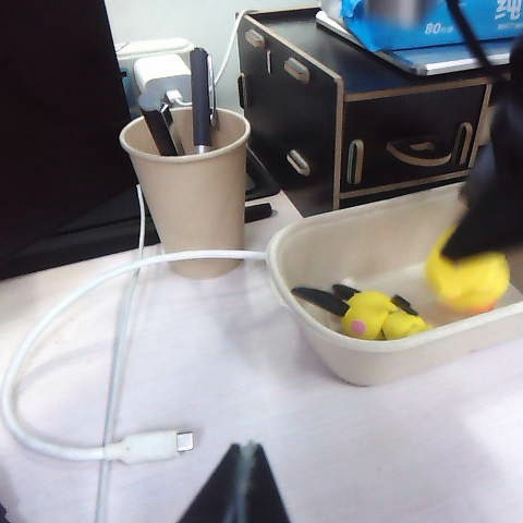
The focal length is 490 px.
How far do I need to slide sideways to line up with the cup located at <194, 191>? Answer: Left: 0.05 metres
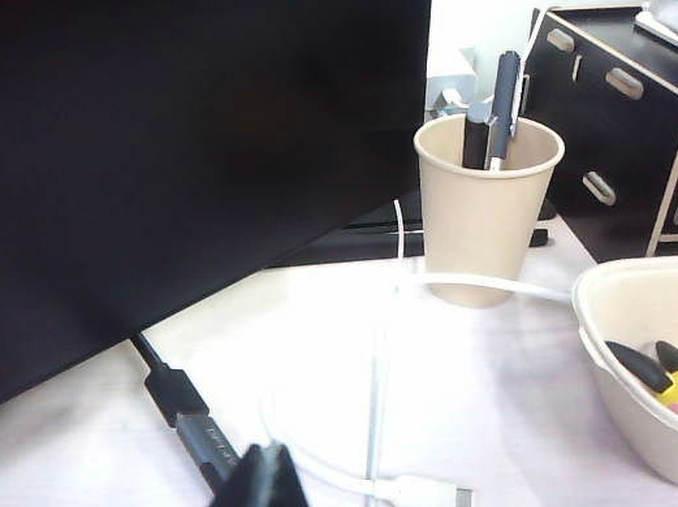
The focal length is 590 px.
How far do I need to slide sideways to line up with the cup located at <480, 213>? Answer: Right: 0.08 metres
